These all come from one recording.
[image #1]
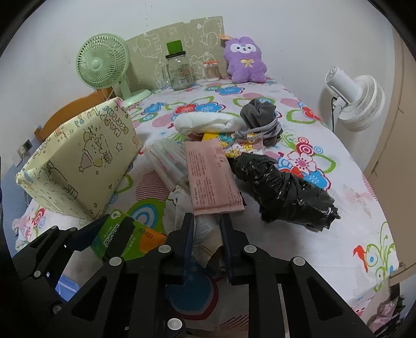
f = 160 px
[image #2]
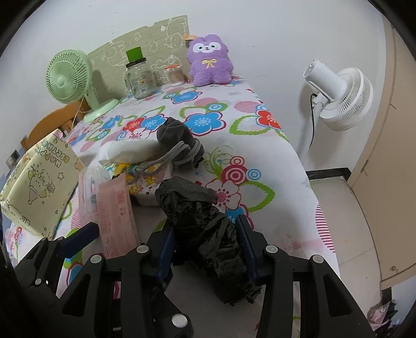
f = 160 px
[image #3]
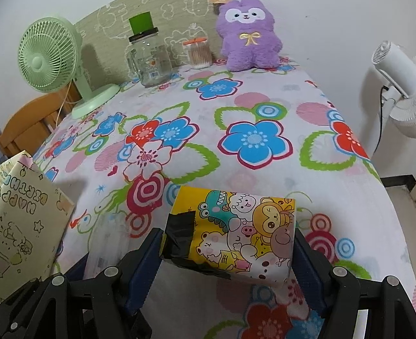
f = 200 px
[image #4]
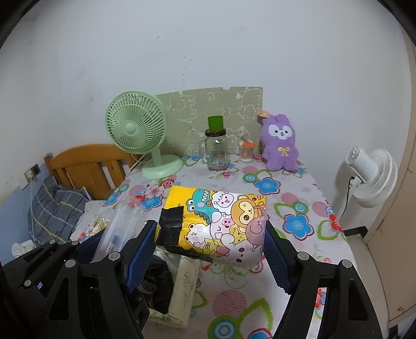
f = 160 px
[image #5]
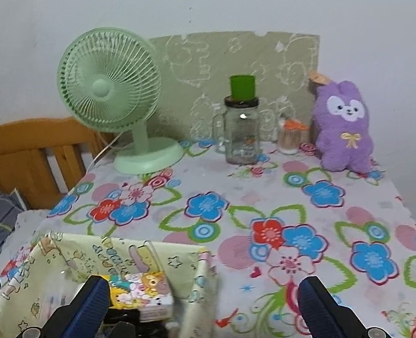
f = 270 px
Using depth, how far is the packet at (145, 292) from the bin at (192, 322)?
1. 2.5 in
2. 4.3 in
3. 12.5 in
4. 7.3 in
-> 1
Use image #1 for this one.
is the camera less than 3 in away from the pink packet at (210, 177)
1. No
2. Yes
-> 1
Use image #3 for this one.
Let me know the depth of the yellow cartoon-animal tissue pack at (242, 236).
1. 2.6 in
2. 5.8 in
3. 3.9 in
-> 3
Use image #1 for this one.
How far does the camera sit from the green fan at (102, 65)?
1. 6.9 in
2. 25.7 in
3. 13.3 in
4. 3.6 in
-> 3
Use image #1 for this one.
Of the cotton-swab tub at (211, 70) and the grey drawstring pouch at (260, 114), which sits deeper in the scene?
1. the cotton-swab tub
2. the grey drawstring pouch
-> 1
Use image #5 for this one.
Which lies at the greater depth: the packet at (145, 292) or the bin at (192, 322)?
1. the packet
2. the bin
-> 1
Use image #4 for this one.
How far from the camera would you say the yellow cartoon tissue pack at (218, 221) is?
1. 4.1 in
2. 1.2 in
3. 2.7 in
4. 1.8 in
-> 1
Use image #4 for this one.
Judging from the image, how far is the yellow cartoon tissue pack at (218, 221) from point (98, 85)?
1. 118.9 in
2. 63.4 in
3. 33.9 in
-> 3
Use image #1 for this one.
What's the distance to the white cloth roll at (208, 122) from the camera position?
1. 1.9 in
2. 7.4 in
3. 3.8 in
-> 2
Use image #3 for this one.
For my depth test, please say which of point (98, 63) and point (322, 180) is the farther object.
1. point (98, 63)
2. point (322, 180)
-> 1
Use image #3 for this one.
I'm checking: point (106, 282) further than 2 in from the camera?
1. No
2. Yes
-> 2
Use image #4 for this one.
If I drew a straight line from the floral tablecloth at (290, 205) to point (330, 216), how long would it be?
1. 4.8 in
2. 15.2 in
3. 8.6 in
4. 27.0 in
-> 1
